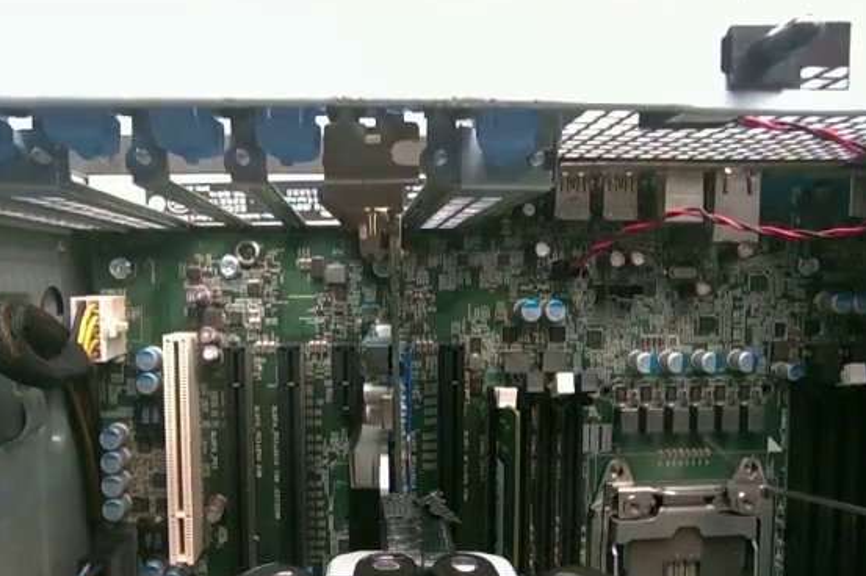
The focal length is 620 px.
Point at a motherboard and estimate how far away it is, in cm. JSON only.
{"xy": [572, 385], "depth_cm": 22.5}
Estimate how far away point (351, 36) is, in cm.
8.5
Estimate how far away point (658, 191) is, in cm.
21.9
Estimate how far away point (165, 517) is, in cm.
23.8
